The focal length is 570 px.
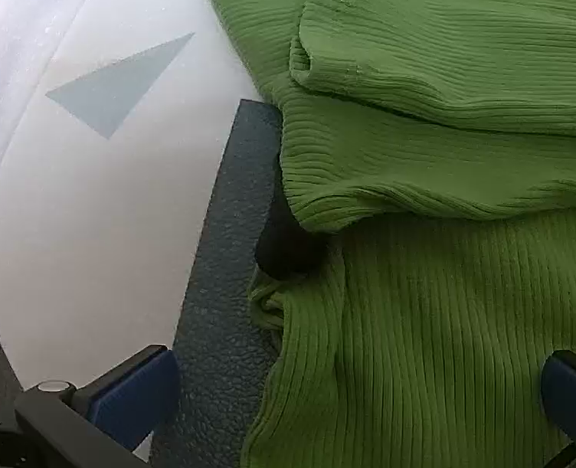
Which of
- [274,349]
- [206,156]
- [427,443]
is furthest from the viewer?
[206,156]

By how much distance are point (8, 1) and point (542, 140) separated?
256 mm

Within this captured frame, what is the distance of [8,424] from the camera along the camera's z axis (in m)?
0.089

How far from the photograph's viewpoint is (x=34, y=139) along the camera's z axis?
0.200m

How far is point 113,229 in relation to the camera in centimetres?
17.8

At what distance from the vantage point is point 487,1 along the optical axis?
195mm

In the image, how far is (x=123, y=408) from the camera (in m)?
0.114

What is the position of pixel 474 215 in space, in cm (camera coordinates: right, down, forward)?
(5.2, -0.5, 15.5)

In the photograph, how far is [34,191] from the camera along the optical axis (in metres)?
0.189

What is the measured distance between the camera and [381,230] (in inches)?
6.44

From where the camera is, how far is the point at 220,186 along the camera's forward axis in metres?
0.182

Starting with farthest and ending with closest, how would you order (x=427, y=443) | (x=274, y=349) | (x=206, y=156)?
(x=206, y=156), (x=274, y=349), (x=427, y=443)

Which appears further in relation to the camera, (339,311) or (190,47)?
(190,47)

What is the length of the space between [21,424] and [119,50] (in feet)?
0.551

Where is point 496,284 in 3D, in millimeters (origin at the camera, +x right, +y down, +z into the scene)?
(58, 14, 152)

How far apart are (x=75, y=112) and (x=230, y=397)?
0.401 feet

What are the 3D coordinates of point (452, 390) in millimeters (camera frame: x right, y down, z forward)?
(42, 41, 142)

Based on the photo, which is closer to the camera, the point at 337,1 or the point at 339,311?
the point at 339,311

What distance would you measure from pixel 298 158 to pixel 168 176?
50 millimetres

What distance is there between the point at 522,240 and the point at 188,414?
107 millimetres

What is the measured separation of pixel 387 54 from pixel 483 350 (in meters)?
0.092

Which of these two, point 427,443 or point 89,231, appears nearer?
point 427,443

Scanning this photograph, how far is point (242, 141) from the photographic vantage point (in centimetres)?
18.9
